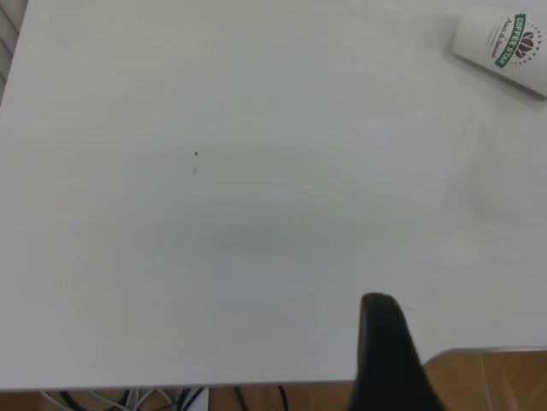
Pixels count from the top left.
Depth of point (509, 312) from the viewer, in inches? It's roughly 18.7 in from the lens.
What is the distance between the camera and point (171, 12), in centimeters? Looks like 63.3 cm.
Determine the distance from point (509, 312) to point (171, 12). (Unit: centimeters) About 49.6 cm, straight-line.
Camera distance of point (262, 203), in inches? Point (262, 203) sits about 20.6 in away.
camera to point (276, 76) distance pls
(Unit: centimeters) I'd say 59.1 cm.
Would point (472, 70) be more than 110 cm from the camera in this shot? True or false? false
